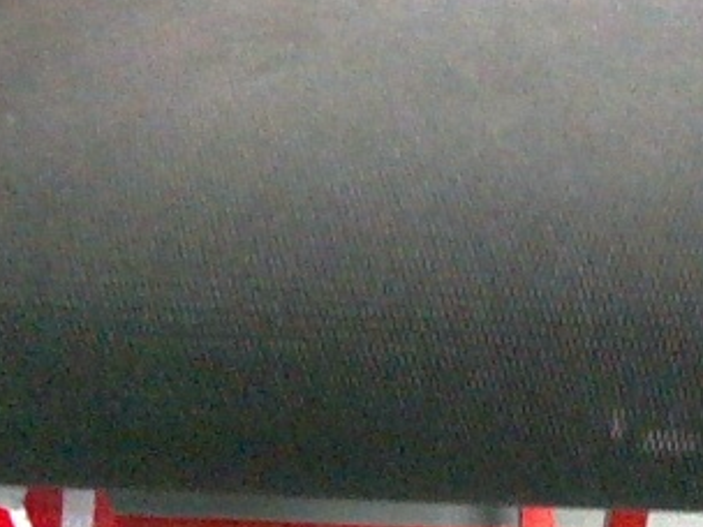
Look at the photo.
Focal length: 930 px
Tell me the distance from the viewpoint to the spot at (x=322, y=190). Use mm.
204 millimeters
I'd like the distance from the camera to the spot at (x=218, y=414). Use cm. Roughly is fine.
19 centimeters
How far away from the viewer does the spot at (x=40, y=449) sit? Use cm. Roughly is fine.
21 centimeters
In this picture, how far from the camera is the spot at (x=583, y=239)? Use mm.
185 millimeters
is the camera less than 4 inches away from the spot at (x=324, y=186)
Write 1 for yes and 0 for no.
0
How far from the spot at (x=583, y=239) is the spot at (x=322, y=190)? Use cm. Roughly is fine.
6 centimeters
